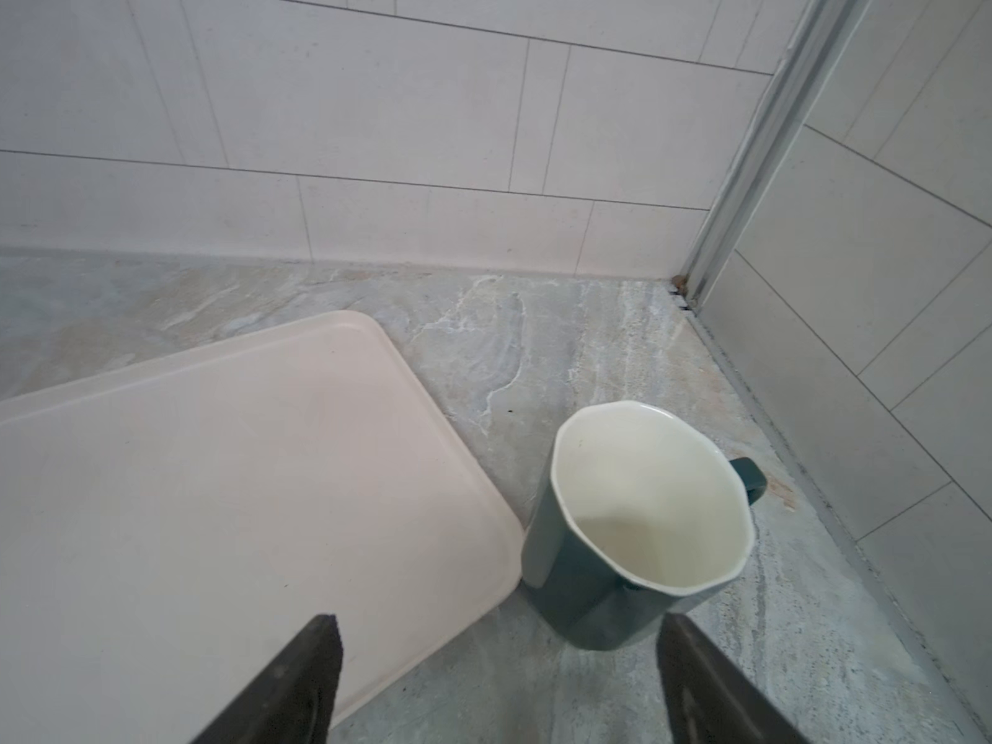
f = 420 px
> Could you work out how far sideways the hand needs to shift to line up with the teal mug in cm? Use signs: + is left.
-4.0
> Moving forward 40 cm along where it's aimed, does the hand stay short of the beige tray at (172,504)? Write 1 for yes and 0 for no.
0
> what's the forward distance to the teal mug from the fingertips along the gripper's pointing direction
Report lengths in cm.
5.1
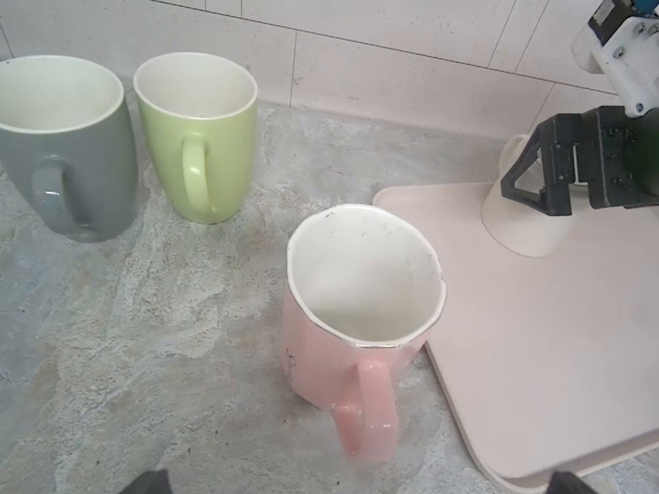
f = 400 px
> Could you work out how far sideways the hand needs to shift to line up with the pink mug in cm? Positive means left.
+0.8
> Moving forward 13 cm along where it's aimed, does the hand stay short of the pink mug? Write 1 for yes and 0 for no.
0
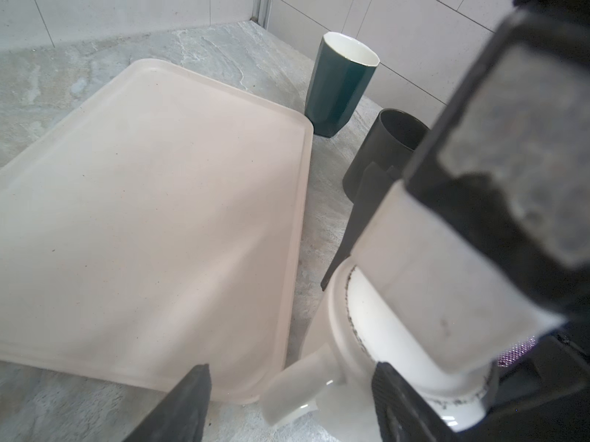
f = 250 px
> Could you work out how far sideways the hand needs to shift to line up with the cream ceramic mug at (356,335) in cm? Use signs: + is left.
-2.7
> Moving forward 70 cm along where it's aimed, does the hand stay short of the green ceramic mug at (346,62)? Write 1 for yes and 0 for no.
0
